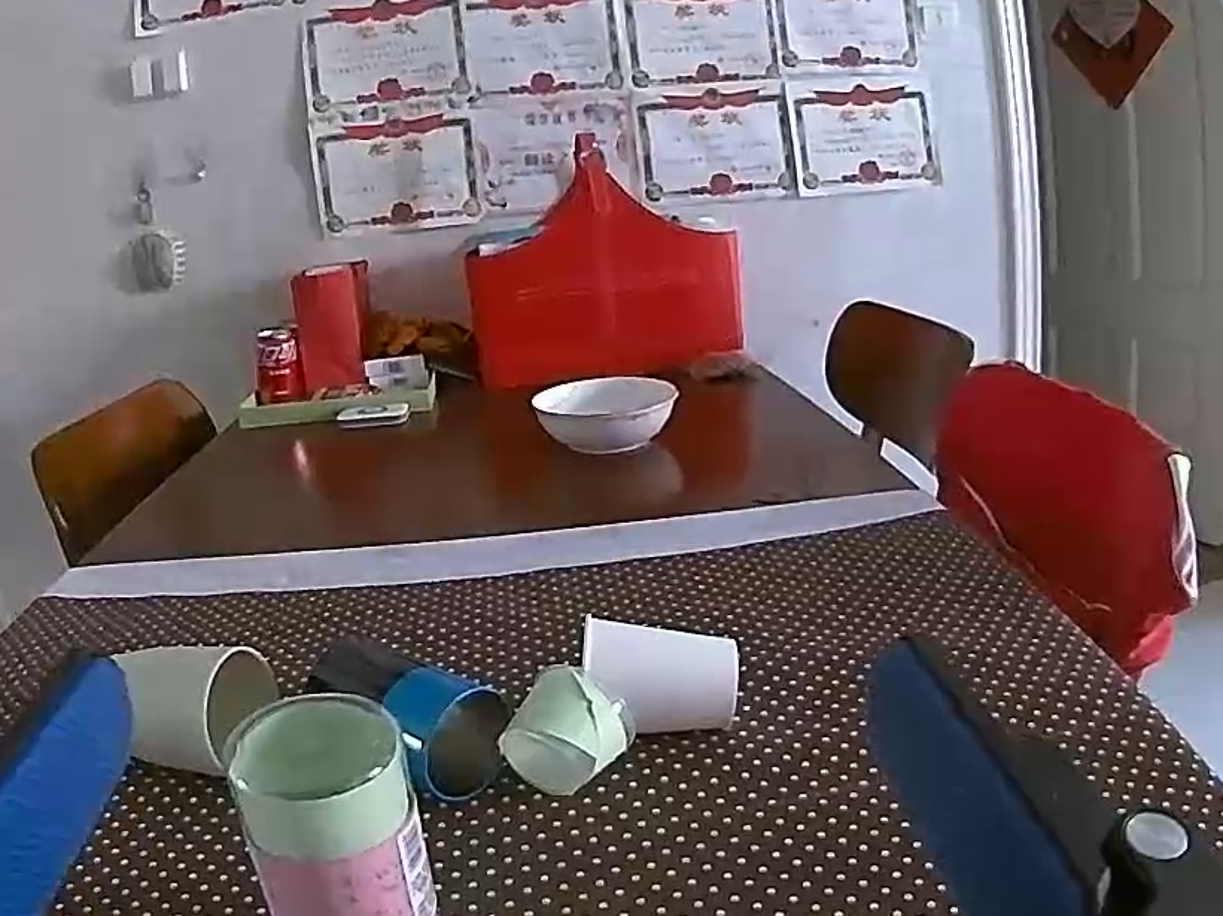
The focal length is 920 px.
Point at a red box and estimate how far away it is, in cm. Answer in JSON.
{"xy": [604, 298], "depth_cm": 140.3}
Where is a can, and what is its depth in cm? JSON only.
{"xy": [280, 364], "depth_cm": 145.9}
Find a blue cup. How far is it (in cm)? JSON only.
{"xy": [441, 730], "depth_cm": 46.2}
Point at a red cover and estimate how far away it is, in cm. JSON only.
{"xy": [1065, 499], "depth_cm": 74.9}
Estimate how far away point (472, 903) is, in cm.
40.0
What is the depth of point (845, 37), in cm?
150.4
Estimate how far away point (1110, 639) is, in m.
0.619
